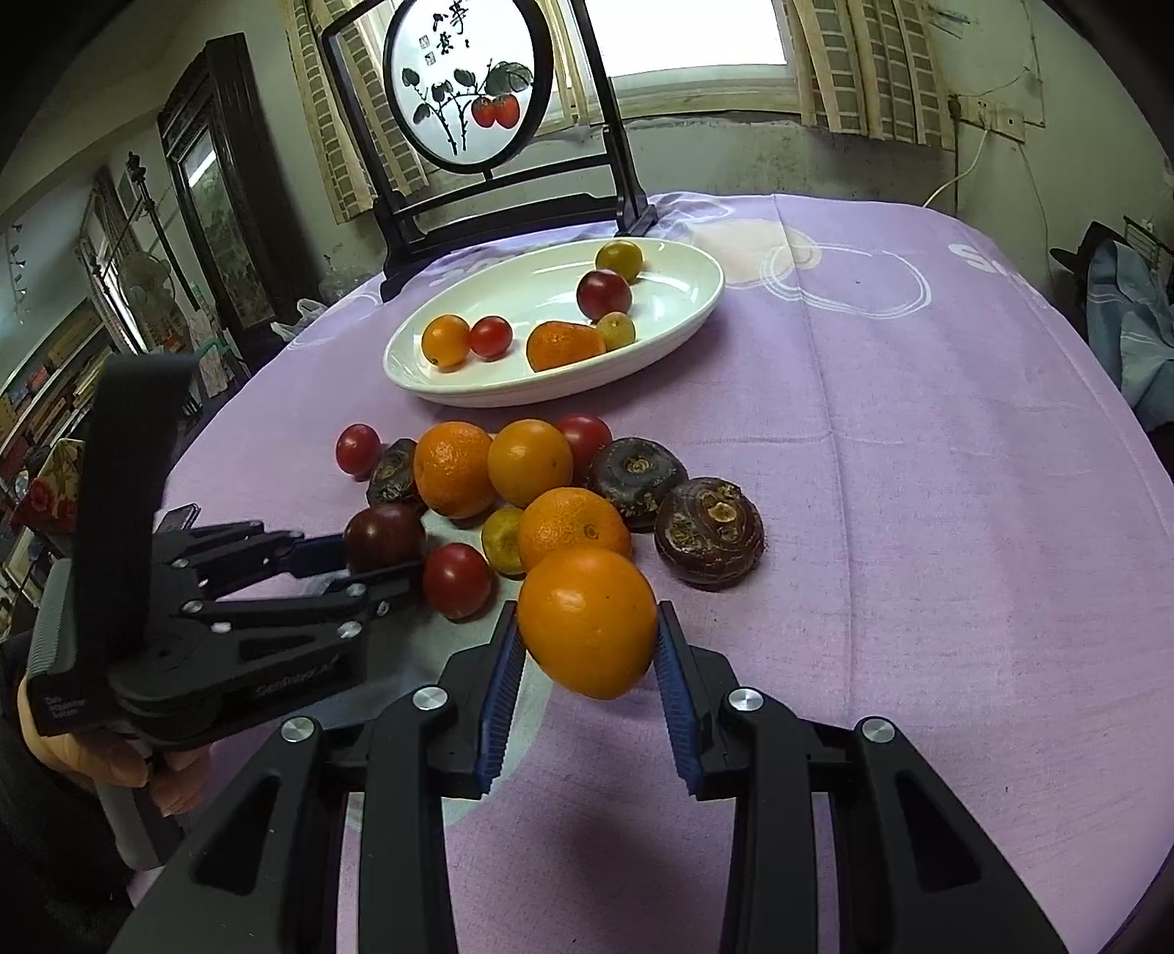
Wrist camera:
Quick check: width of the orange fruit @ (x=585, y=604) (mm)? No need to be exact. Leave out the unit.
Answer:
33
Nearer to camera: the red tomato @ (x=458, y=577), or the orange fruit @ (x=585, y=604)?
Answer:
orange fruit
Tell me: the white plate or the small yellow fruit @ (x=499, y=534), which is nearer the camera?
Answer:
small yellow fruit
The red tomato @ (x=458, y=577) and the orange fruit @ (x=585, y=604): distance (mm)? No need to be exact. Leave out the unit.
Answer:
85
